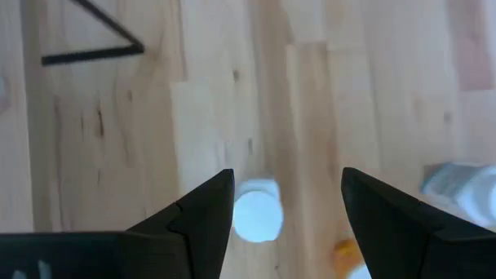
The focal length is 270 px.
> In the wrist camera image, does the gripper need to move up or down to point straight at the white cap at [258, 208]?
It's down.
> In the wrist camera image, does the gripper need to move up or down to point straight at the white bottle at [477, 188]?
It's down.
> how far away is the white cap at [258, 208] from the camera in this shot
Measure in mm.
I'd estimate 196 millimetres.
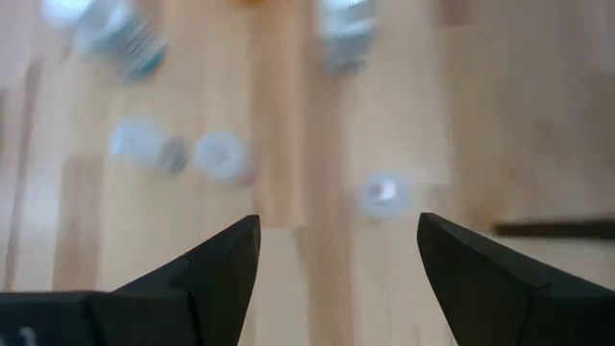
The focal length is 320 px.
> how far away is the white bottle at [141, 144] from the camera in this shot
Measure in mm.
I'd estimate 220 millimetres.
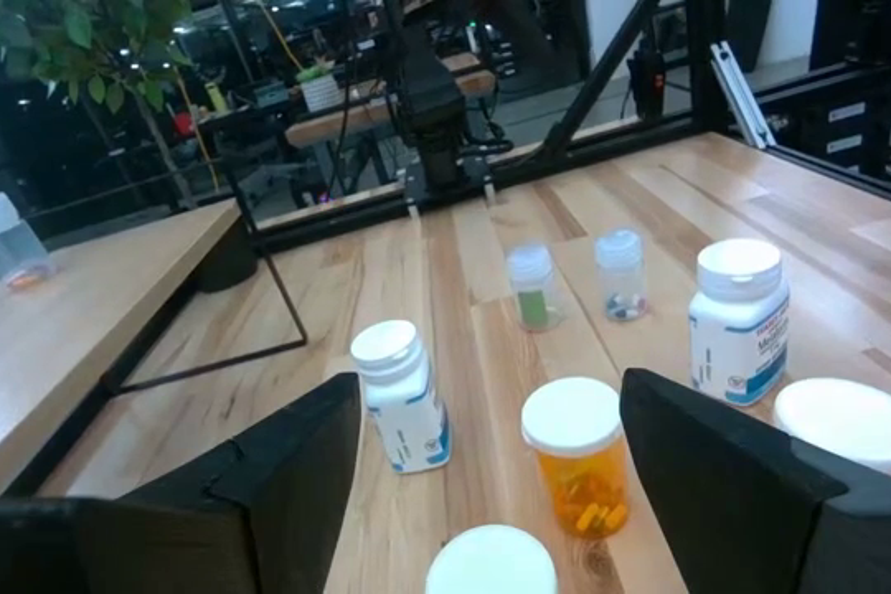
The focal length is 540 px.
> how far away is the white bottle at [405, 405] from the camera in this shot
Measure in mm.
I'd estimate 295 millimetres.
